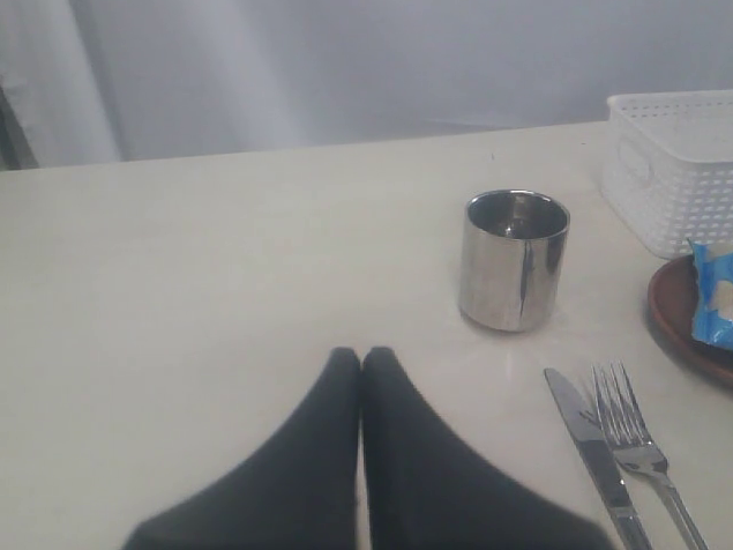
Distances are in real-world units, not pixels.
Between pixel (104, 364) and pixel (315, 119), the distance is 47.6 cm.
As the crow flies, pixel (233, 72) to pixel (578, 340) is 54.9 cm.
Straight-line distance, pixel (314, 126) to pixel (291, 249): 32.7 cm.
Seen from the camera, pixel (578, 340) lies at a depth of 39.4 cm.
